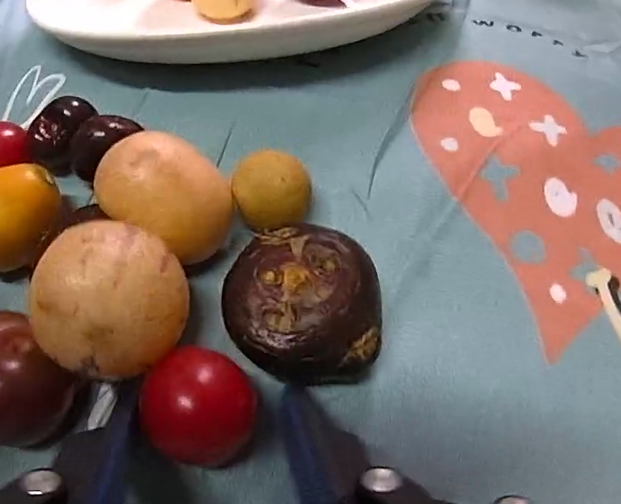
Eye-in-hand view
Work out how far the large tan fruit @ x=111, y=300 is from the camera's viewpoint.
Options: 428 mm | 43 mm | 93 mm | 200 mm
93 mm
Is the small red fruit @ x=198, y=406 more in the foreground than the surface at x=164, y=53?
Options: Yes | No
Yes
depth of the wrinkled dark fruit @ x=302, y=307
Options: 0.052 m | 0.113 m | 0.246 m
0.113 m
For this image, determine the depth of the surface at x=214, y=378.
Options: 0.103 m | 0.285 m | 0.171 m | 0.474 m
0.103 m
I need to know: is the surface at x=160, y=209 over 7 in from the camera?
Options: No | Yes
No
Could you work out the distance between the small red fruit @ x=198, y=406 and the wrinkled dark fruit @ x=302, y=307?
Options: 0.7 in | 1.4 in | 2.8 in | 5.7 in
1.4 in
